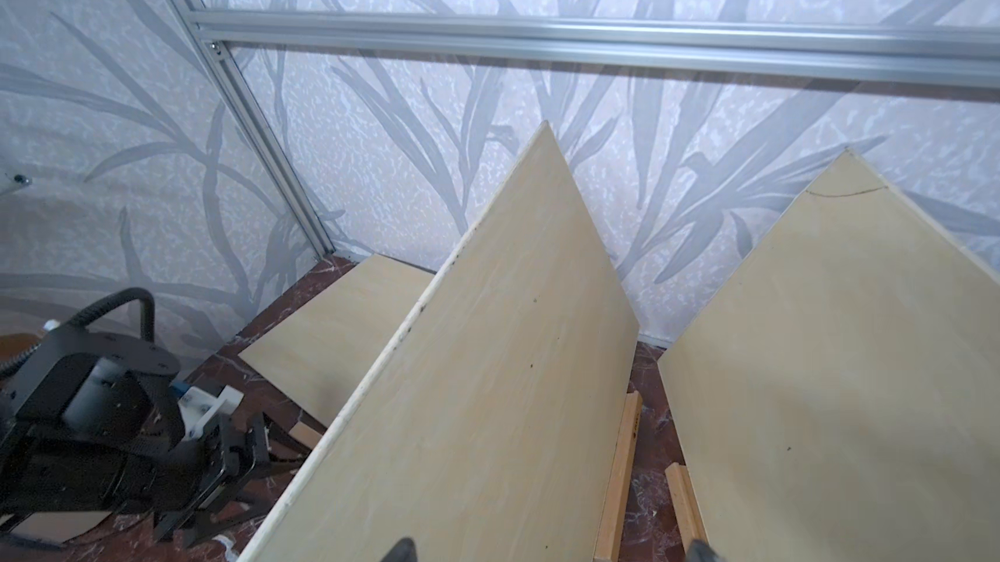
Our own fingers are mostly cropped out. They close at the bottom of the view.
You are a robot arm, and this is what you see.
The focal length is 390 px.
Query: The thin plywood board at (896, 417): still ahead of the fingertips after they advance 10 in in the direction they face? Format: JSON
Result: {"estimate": false}
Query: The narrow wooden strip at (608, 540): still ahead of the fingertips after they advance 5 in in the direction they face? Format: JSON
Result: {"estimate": true}
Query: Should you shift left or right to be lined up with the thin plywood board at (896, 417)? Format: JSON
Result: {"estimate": "right"}
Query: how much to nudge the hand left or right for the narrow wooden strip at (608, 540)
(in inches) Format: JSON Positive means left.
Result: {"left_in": -2.6}
